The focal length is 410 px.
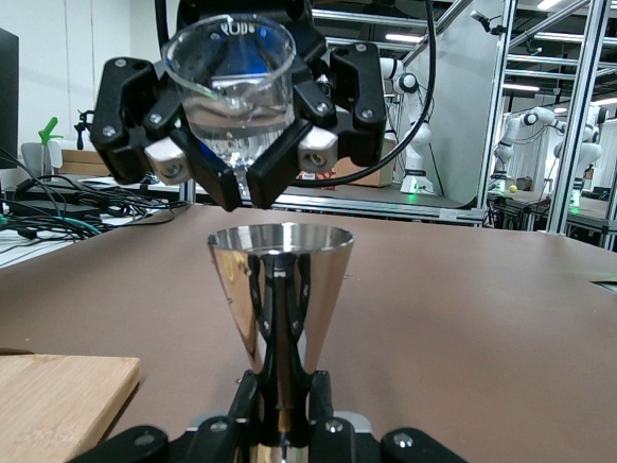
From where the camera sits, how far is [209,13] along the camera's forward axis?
251 millimetres

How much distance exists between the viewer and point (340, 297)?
54.9cm

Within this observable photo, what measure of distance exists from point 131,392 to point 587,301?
0.64m

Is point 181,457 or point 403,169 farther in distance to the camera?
point 403,169

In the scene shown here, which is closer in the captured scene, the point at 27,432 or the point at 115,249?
the point at 27,432

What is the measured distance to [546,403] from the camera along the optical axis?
0.33 metres

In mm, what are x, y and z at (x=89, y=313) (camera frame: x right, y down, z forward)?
(-235, 88, 439)

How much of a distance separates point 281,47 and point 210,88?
40 mm

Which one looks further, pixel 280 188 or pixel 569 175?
pixel 569 175

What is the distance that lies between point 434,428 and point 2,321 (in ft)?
1.35

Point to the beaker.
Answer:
(229, 86)

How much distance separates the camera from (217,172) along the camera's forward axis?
19.1 cm

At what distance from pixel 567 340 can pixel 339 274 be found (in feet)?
1.50

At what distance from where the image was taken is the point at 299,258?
0.11 m

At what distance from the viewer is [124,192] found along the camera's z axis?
1200 mm

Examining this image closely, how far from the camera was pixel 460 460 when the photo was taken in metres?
0.10

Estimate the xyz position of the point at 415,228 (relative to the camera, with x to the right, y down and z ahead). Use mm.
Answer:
(311, -8, 1196)

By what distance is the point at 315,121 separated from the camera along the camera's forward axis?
0.21m
